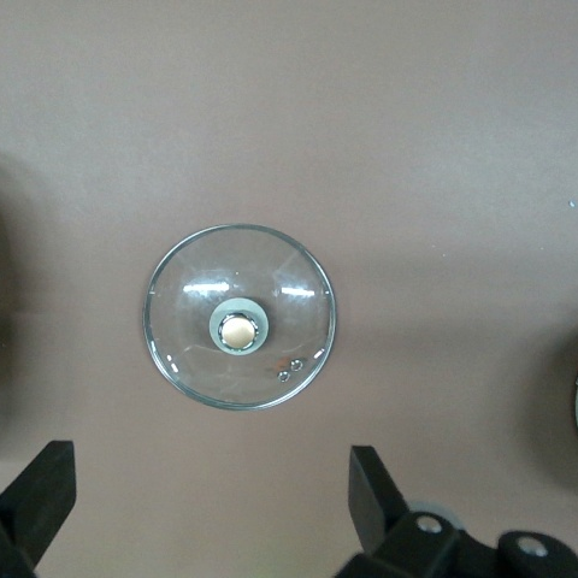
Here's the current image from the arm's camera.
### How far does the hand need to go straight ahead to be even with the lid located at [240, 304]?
Roughly 390 millimeters.

